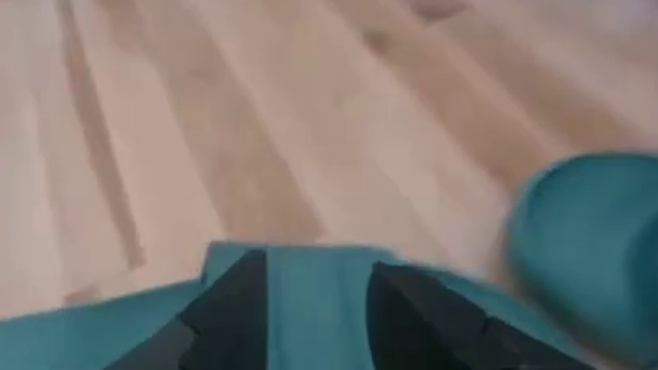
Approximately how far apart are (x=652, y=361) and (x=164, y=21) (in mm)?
358

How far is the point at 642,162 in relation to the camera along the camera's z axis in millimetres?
248

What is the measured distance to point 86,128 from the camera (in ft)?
1.060

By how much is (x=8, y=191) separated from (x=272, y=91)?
173 mm

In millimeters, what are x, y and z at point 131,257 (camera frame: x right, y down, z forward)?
(-102, 38, 263)

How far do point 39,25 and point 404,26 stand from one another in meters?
0.289

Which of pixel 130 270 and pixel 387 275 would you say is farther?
pixel 130 270

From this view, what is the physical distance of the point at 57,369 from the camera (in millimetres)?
188

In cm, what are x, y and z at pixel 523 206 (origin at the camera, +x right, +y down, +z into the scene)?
(8.1, 0.9, 23.2)

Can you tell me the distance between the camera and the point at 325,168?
29.2 cm

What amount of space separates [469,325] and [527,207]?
0.560 ft

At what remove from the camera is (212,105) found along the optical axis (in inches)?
12.91

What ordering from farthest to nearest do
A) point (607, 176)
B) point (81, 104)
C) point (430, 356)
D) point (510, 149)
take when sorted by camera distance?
point (81, 104) > point (510, 149) > point (607, 176) > point (430, 356)

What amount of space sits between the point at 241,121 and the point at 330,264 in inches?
6.00

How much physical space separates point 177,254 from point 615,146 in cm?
23.3

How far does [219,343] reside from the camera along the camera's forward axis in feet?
0.214

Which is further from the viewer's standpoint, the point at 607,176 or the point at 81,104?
the point at 81,104

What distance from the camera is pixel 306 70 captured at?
1.123ft

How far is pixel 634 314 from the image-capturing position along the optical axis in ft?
0.685

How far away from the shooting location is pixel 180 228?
0.273 m

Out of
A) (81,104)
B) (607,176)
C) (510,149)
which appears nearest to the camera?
(607,176)

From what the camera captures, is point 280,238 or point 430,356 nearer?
point 430,356

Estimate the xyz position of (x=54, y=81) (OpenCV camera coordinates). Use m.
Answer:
(-0.197, -0.074, 0.356)
